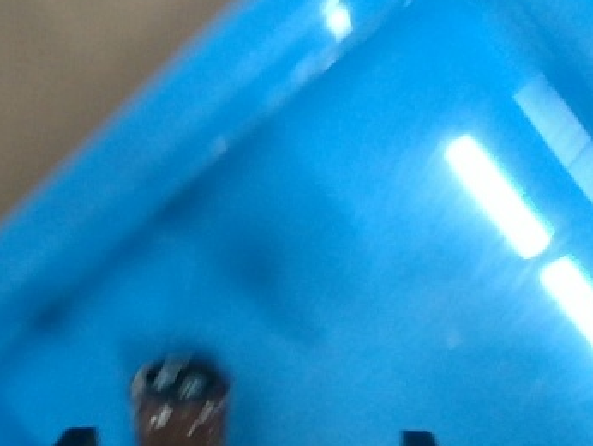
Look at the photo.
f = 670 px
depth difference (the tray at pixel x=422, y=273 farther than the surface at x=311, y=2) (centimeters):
4.6
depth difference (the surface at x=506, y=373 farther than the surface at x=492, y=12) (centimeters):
3.1
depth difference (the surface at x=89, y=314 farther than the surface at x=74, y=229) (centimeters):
3.5
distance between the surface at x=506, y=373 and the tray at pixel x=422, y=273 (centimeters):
4.3
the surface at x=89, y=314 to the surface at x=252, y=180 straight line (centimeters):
6.4
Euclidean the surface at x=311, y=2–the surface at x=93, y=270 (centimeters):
9.9
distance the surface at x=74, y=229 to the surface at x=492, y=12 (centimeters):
12.0
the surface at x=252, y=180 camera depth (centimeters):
18.6
